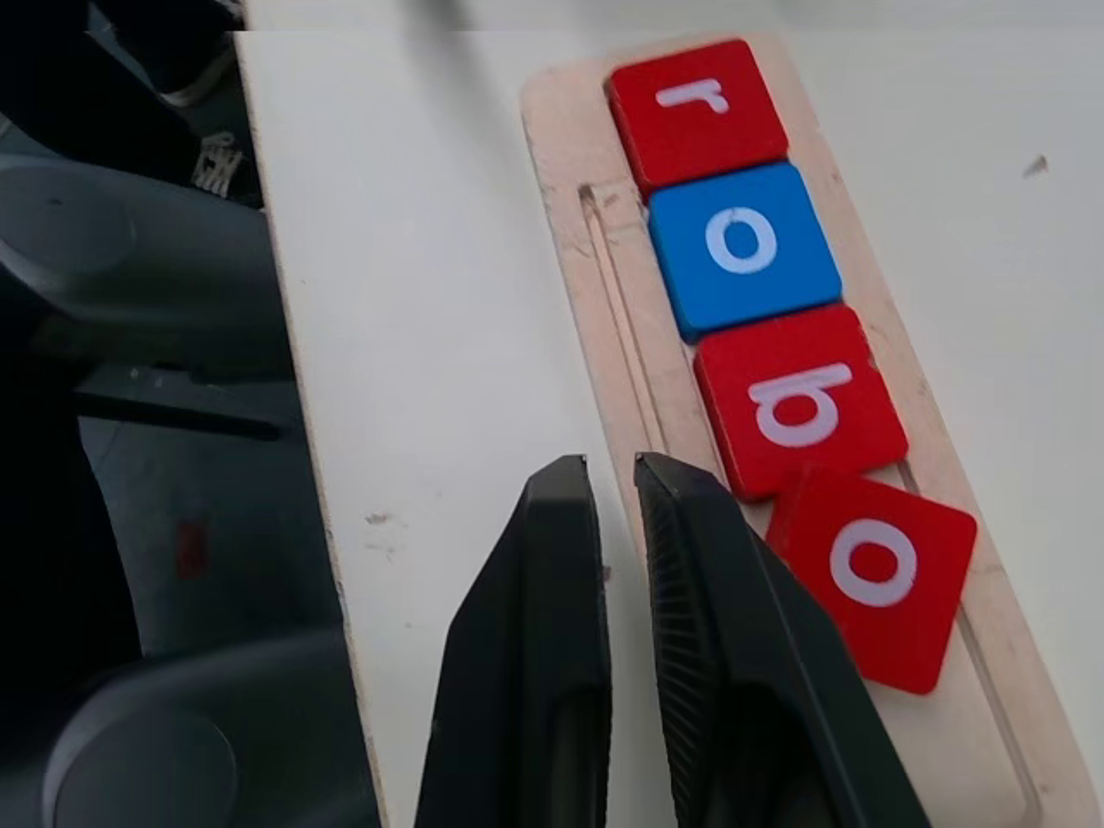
Q: How wide should I open the fingers to get around the separate blue tile? In centimeters, please. A rough figure will do. Format: JSON
A: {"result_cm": 3}
Q: What is the distance between the camera and the separate blue tile? In centimeters, please. A rough figure will do. Format: JSON
A: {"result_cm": 14}
